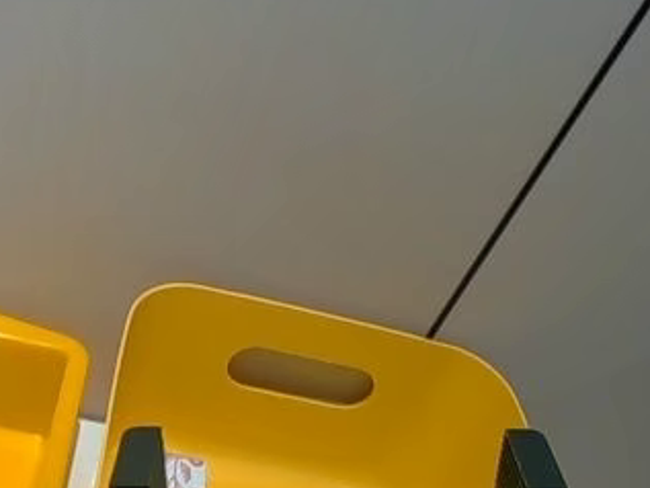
the spot at (212, 314) range from camera:
15 inches.
farther object (the spot at (429, 415) | the spot at (271, 136)):
The spot at (429, 415).
straight-line distance the spot at (249, 39) to the spot at (302, 409):
8 inches.
the spot at (197, 150) z distance from camera:
14 inches.
the spot at (302, 409) distance to camera:
17 inches.
